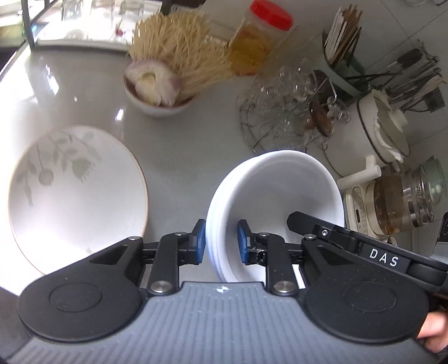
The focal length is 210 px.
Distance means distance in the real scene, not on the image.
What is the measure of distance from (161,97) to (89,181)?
14.2cm

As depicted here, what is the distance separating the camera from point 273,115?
31.8 cm

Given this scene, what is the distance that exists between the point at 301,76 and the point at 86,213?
1.240 feet

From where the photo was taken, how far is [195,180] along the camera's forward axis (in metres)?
0.316

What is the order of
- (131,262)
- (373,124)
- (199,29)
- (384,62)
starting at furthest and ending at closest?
(384,62) > (373,124) > (199,29) > (131,262)

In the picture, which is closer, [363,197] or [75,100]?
[75,100]

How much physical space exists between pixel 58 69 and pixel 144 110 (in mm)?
225

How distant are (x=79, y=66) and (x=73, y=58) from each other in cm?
3.4

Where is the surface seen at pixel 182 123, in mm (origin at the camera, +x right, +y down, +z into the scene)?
(-69, -90, 338)

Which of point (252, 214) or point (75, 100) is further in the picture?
point (75, 100)

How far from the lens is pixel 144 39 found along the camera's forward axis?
238 millimetres

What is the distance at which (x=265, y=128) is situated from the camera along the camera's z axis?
354 mm

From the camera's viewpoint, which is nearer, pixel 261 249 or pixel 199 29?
pixel 261 249

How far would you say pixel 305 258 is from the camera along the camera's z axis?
88 millimetres

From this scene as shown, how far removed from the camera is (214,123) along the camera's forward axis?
36.5 cm

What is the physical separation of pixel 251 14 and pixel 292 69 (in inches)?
6.21

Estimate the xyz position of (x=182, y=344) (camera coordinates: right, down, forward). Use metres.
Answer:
(-0.010, 0.040, 0.038)

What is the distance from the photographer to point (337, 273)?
6.3 cm

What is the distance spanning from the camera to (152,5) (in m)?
0.288

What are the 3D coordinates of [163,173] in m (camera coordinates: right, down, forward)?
(-0.088, -0.006, 0.297)

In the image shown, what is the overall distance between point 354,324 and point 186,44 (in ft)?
1.066

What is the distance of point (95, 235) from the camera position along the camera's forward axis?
22.1 centimetres

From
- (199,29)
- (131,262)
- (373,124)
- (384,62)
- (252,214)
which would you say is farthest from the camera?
(384,62)
